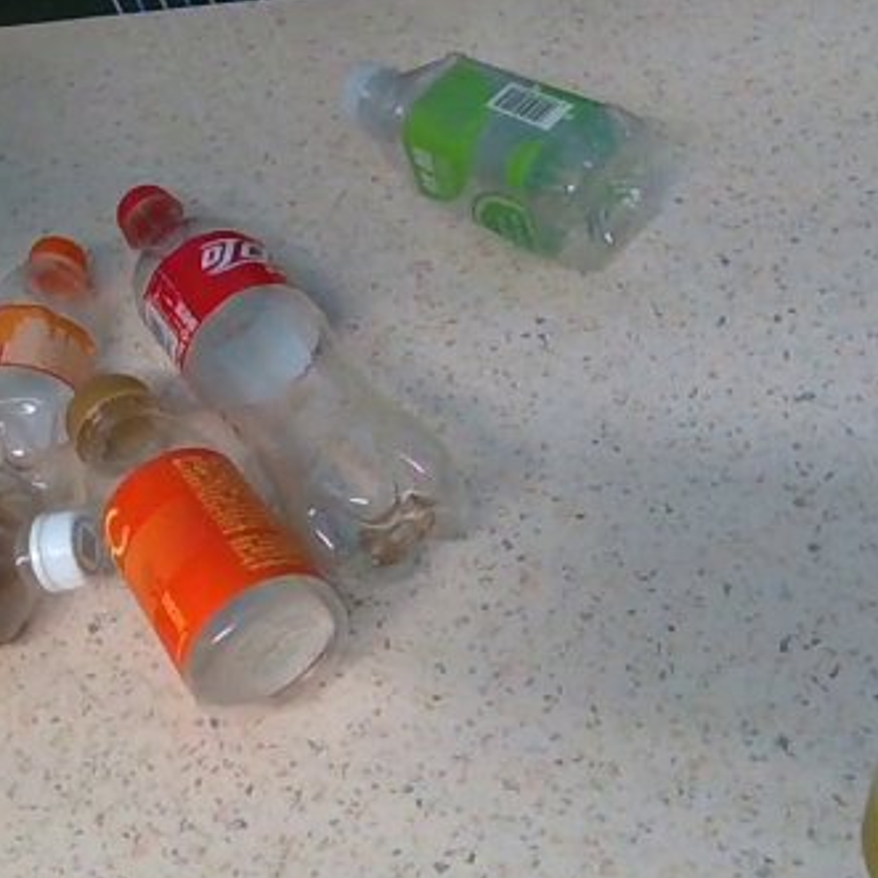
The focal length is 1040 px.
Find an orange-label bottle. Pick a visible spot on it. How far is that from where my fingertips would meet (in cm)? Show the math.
Where the fingertips would meet: pixel (348, 794), depth ≈ 9.3 cm
Orange-label bottle: pixel (189, 531), depth ≈ 35.0 cm
Forward = object depth - fingertip depth = 35.0 - 9.3 = 25.7 cm
Right of the fingertips ≈ -5.0 cm
Down from the fingertips ≈ 0.7 cm
Total distance = √(forward² + right² + down²) = √(25.7² + (-5.0)² + 0.7²) = 26.2 cm
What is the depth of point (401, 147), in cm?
46.6
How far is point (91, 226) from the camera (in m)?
0.57
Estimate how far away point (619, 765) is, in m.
0.32
